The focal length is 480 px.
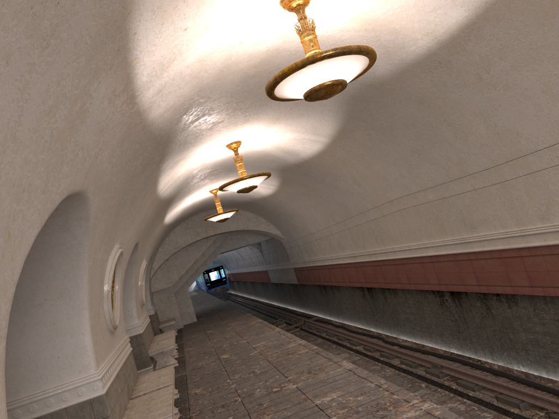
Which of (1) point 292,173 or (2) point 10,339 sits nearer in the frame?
(2) point 10,339

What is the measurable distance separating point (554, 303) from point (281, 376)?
4.01 metres

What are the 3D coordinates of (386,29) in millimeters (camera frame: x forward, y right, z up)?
(5110, 1132, 1905)

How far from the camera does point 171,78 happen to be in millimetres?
4429

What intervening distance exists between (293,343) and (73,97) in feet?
25.5

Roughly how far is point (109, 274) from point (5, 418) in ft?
13.0

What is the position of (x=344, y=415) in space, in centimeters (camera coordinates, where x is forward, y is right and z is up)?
(519, 70, -222)

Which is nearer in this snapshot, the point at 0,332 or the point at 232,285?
the point at 0,332

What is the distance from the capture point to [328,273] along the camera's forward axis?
49.9 ft

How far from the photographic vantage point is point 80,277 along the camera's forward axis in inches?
201

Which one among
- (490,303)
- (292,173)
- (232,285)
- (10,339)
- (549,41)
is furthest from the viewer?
(232,285)

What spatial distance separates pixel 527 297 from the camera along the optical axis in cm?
694

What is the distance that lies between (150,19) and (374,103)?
14.3 feet

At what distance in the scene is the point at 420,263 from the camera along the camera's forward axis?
9.46m

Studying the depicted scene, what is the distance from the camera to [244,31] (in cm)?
455

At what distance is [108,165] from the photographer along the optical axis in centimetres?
453

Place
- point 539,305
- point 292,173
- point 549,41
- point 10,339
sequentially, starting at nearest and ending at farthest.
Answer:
point 549,41, point 10,339, point 539,305, point 292,173

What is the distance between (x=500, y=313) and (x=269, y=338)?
5.23 meters

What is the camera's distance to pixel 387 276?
11.1 metres

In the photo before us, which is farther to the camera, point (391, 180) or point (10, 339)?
point (391, 180)

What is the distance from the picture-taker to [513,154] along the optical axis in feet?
19.8

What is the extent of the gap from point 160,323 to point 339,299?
7089 millimetres

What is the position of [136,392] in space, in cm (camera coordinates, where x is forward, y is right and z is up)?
(710, -210, -269)
